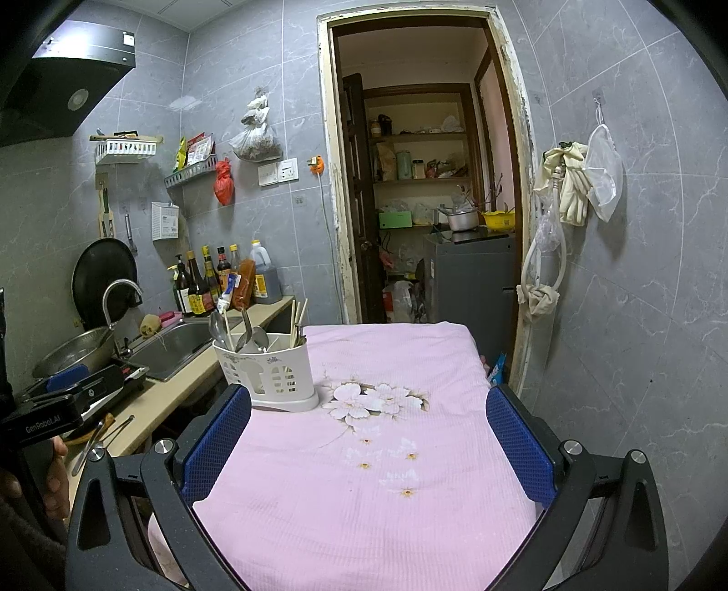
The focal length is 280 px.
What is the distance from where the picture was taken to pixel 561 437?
0.788m

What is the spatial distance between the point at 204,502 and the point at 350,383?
1.155 feet

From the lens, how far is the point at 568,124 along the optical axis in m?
0.589

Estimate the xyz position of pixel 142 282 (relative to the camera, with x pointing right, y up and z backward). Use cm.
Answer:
(-90.7, 10.2, -86.6)

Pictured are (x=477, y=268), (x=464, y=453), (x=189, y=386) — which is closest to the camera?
(x=464, y=453)

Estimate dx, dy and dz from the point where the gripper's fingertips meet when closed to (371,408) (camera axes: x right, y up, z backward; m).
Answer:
(0.008, -0.139, -0.336)

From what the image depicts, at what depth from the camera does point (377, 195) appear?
2.188 m

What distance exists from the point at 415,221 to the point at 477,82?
1.296 metres

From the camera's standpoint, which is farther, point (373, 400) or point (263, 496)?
point (373, 400)

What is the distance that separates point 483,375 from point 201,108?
4.977 ft

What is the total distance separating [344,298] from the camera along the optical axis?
3.641ft

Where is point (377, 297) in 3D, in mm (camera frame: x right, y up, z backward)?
(80, 65, -1911)

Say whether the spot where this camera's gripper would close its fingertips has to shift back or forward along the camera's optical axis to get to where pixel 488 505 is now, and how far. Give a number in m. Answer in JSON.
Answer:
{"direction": "forward", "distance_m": 0.119}

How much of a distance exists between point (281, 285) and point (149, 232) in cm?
65.3

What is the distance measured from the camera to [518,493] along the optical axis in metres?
0.252

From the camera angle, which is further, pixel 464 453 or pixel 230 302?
pixel 230 302

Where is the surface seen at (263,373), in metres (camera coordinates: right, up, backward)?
(-0.174, -0.114, -0.445)

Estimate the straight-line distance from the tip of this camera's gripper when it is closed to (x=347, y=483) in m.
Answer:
0.267

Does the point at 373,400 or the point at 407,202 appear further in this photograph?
the point at 407,202

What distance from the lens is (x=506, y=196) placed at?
4.916ft

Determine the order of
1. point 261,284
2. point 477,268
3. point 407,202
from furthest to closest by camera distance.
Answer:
point 407,202 > point 477,268 > point 261,284

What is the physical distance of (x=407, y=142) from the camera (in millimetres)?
2017

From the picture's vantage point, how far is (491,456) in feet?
1.055

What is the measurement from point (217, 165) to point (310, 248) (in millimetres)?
547

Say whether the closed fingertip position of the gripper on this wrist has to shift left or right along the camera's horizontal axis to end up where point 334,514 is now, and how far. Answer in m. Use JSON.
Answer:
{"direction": "left", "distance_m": 0.039}

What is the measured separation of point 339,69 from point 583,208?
108.2 centimetres

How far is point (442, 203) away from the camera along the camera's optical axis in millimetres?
2133
